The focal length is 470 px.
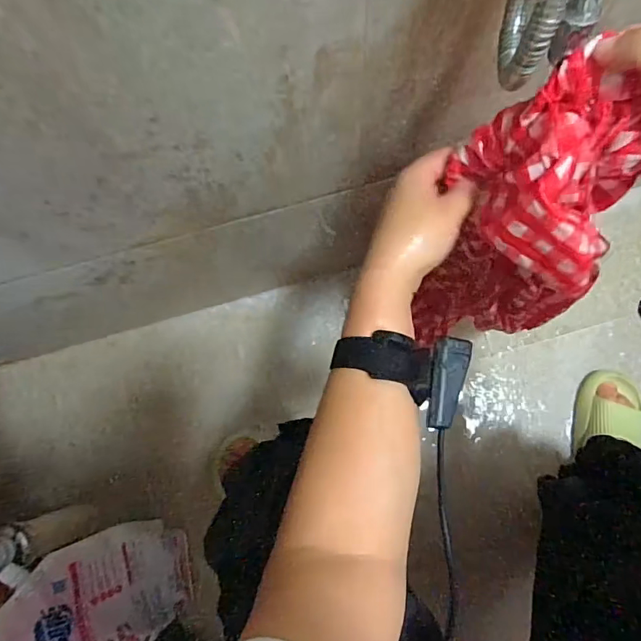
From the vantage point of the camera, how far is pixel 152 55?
295 mm

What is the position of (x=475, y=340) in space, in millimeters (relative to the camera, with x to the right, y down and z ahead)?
(260, 37, 752)

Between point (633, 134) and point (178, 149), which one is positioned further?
point (178, 149)

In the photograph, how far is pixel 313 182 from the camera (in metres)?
0.473

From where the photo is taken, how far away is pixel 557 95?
0.277 meters

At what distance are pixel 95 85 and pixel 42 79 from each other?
0.026 metres

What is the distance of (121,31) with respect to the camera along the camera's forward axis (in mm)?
274

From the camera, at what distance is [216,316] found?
805mm

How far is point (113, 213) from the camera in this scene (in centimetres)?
44.0

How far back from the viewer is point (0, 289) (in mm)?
590

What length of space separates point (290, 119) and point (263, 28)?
0.282 feet

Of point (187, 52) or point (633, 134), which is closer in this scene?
point (633, 134)

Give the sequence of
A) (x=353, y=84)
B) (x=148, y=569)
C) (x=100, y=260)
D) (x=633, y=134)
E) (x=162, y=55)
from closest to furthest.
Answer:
(x=633, y=134) → (x=162, y=55) → (x=353, y=84) → (x=100, y=260) → (x=148, y=569)

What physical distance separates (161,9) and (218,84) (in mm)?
64

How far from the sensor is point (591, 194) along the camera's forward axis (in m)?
0.317

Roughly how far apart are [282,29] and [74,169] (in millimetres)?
184

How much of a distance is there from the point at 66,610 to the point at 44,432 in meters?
0.313

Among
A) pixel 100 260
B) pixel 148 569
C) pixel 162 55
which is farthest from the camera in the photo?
pixel 148 569

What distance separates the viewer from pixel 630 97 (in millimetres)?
258

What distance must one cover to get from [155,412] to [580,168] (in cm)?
71.9

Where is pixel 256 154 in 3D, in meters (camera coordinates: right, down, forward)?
(-0.050, -0.133, 0.410)

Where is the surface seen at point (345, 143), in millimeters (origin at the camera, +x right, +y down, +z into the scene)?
(25, -151, 428)

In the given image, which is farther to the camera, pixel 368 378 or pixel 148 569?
pixel 148 569
